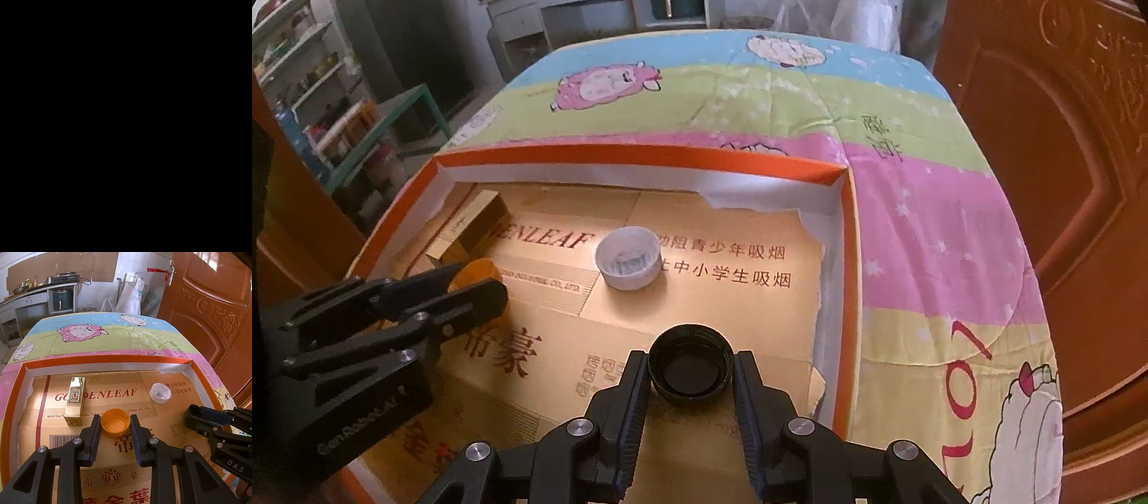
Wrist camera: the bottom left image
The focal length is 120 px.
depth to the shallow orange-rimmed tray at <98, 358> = 16.5 cm
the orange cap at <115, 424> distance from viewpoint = 11.8 cm
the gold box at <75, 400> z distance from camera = 12.0 cm
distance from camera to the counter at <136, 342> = 27.3 cm
